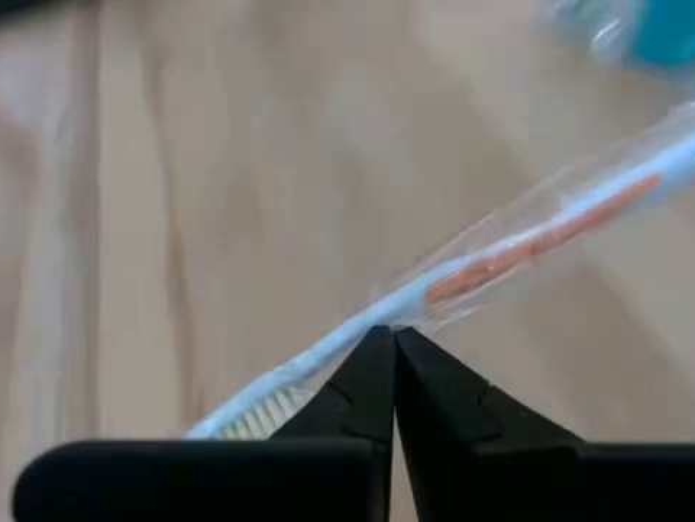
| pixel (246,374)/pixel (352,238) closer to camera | pixel (246,374) |
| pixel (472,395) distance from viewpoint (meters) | 0.070 |
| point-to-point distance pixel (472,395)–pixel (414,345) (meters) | 0.023 |
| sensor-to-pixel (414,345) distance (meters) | 0.092 |
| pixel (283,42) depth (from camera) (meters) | 0.343 |
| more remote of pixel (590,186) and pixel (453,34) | pixel (453,34) |
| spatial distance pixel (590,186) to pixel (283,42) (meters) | 0.236 |
